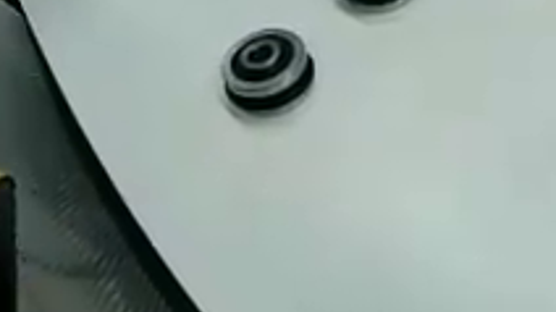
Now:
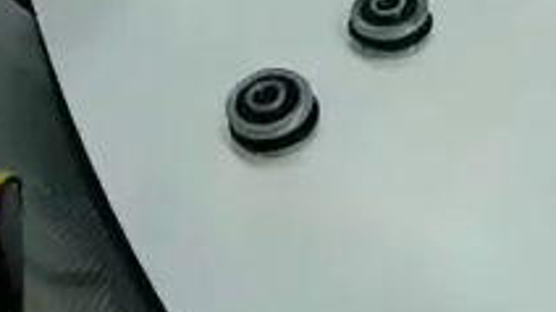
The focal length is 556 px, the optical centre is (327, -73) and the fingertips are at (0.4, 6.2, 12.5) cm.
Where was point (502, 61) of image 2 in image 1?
[489, 7]
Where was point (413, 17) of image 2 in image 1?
out of view
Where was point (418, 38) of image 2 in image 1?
out of view
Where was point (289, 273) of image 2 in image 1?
[296, 229]
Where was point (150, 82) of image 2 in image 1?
[143, 57]
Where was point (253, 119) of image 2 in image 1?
[247, 77]
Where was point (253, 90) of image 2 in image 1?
[247, 50]
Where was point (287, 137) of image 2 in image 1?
[283, 95]
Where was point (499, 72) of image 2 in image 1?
[487, 17]
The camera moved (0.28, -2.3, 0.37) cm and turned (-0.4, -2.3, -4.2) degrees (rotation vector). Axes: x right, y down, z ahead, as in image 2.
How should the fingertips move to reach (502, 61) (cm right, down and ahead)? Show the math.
Same point in image 1: (489, 7)
Lens distortion: too large to triangulate
Depth ≈ 26.2 cm
Right of the camera ≈ 8.7 cm
Down from the camera ≈ 6.7 cm
From the fingertips = (right, down, depth) - fingertips = (8.7, 6.7, 26.2) - (0.4, 6.2, 12.5) = (8.3, 0.5, 13.7) cm
Between the fingers? no
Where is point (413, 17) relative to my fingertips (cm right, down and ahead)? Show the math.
Same point in image 1: out of view, so can't triangulate
Depth ≈ 27.9 cm
Right of the camera = (x - centre x) × depth / focal length = (413 - 327) × 27.9 / 556 = 4.3 cm
Down from the camera = (y - centre y) × depth / focal length = (17 - (-73)) × 27.9 / 556 = 4.5 cm
From the fingertips = (right, down, depth) - fingertips = (4.3, 4.5, 27.9) - (0.4, 6.2, 12.5) = (3.9, -1.7, 15.4) cm
Between the fingers? no
